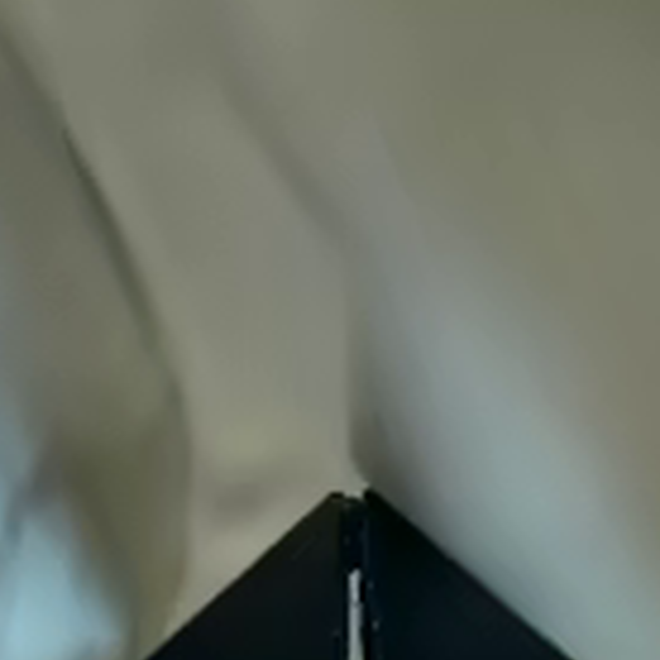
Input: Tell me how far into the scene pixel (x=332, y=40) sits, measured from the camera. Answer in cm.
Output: 15.4 cm.
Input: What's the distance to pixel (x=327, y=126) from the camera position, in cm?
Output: 16.2 cm.
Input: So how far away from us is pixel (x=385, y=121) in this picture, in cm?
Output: 15.6 cm.
